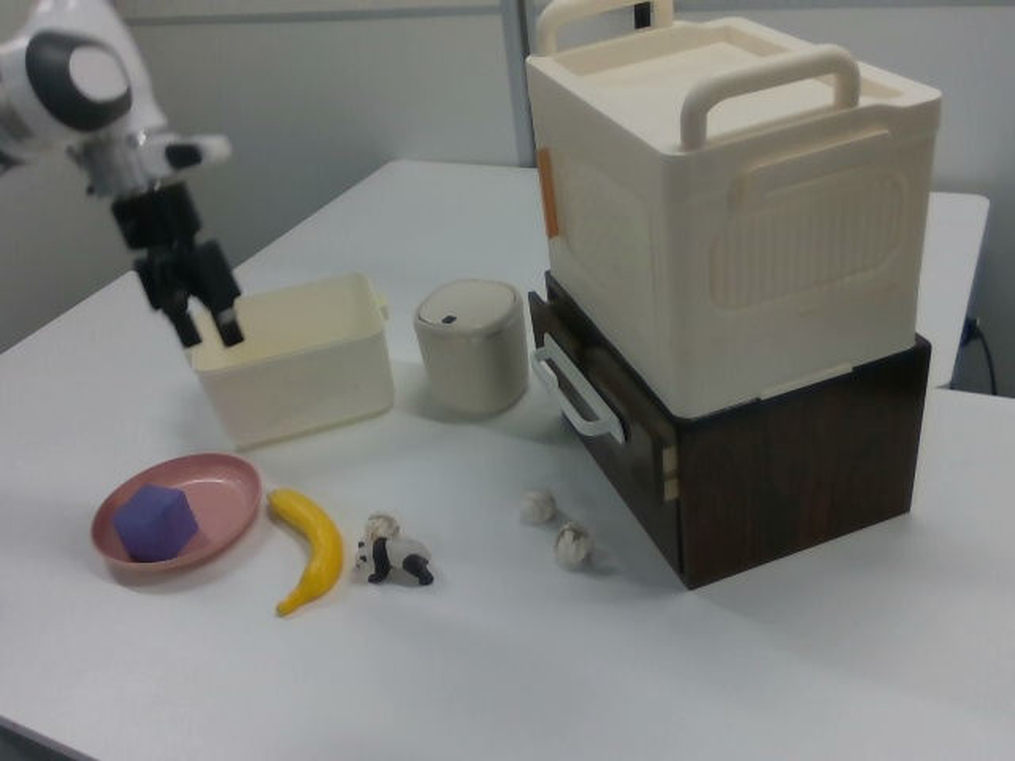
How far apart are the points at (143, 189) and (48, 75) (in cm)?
14.6
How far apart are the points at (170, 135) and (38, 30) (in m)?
0.139
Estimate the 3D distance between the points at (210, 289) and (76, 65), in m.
0.221
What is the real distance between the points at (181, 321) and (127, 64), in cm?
25.9
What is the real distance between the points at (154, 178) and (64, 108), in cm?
12.5
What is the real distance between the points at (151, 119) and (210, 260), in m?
0.141
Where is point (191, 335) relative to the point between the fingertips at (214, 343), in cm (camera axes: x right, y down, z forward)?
-3.4, -0.9, 2.9
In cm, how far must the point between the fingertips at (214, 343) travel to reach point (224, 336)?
5.1
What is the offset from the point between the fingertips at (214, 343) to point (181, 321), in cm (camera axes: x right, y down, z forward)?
-4.1, -2.4, 2.2
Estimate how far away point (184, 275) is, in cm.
93.2
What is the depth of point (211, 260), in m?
0.909
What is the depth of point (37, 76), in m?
0.775
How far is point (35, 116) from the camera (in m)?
0.788
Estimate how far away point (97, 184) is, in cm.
90.1
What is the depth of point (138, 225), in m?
0.909
